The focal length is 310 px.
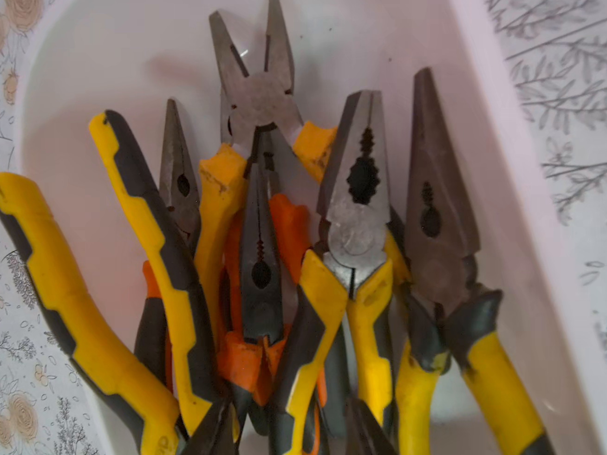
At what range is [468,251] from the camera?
92mm

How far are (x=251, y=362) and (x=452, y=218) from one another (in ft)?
0.29

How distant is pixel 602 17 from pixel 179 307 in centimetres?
16.6

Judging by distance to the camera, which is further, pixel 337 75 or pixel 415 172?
pixel 337 75

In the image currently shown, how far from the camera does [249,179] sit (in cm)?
12.6

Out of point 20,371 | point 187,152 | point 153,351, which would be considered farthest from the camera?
point 20,371

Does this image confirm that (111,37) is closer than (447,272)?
No

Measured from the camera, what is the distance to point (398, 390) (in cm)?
11.6

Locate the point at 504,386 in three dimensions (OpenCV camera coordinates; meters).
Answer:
(0.056, 0.042, 0.087)

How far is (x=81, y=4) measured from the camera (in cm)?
11.0

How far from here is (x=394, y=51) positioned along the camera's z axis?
0.11m

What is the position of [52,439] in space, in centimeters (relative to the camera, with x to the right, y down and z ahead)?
(-19.6, 15.5, 23.5)

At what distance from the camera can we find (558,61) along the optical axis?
10.8 centimetres

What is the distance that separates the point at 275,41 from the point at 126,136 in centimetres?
6.6

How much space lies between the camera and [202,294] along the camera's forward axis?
0.12m

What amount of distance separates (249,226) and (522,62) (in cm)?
11.2

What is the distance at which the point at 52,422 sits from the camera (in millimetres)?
233

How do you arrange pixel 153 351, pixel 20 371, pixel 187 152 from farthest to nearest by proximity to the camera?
pixel 20 371 > pixel 187 152 > pixel 153 351

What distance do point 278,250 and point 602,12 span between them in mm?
132

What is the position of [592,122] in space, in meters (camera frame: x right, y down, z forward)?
(0.096, -0.033, 0.107)

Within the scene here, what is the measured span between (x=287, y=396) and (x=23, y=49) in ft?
0.86

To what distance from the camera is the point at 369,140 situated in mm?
100

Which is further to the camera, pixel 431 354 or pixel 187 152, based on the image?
pixel 187 152
